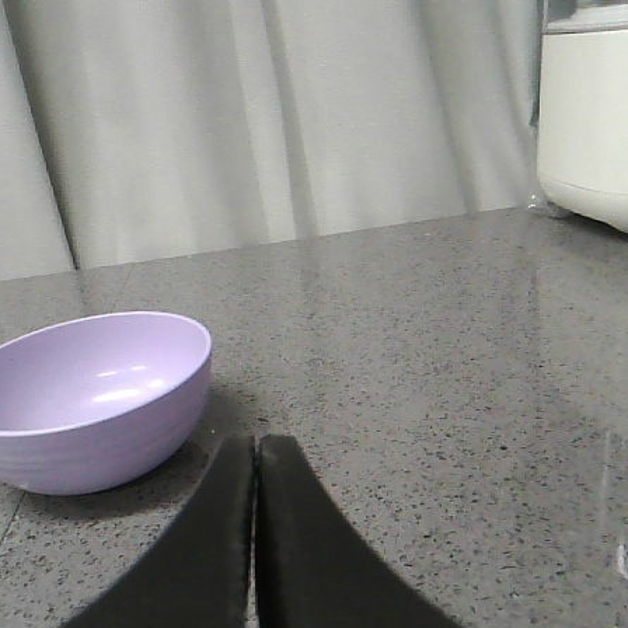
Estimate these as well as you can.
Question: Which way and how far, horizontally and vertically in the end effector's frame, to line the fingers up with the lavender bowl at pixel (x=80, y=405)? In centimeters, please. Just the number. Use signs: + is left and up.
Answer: [+9.9, -12.2]

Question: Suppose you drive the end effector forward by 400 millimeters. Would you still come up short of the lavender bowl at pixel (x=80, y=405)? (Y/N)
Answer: N.

